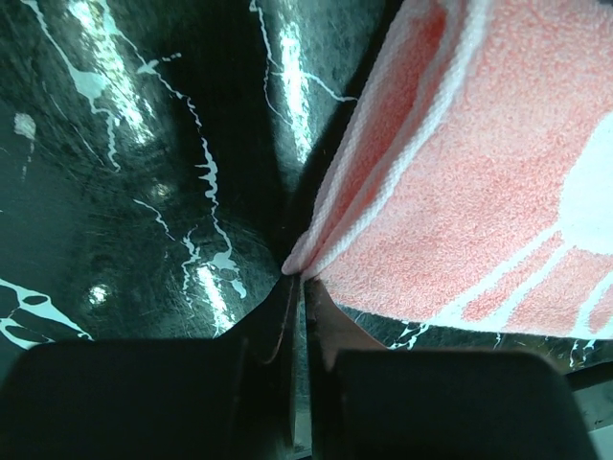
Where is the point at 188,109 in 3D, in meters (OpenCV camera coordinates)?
(-0.033, -0.034, 0.102)

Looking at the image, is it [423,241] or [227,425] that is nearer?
[227,425]

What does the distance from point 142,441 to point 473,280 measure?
14.5cm

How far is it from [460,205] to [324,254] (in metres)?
0.050

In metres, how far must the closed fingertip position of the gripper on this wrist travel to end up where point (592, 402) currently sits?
0.355

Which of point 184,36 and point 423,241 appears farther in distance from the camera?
point 423,241

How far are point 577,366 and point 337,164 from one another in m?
0.288

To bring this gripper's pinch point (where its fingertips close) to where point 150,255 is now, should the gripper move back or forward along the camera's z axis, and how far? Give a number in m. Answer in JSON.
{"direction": "back", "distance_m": 0.020}

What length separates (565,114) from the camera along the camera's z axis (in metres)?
0.114

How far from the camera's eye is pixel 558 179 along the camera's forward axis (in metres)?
0.130

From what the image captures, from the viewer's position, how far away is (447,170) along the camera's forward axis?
0.392 feet

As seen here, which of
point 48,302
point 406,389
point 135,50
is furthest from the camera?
point 48,302

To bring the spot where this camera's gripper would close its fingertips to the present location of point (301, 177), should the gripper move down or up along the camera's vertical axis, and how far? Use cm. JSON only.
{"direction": "up", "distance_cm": 3.8}

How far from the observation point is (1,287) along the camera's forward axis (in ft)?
0.405

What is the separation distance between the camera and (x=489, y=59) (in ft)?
0.333

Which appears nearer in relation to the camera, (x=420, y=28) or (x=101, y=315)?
(x=420, y=28)

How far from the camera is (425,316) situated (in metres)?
0.159

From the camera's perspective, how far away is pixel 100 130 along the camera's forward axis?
0.100 metres

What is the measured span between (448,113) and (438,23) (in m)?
0.024

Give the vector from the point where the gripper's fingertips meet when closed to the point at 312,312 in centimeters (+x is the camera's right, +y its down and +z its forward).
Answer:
(0.3, 0.2, -5.1)

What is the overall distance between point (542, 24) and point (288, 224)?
9.4 cm

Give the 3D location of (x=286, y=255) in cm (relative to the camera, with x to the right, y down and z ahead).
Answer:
(-0.8, 0.8, 14.4)

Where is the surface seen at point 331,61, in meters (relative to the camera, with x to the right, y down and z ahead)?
(0.007, -0.047, 0.103)

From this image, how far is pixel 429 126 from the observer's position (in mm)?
109

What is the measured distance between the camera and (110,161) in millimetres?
106

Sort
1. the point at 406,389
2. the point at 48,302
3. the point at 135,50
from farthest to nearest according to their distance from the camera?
the point at 48,302 > the point at 135,50 > the point at 406,389
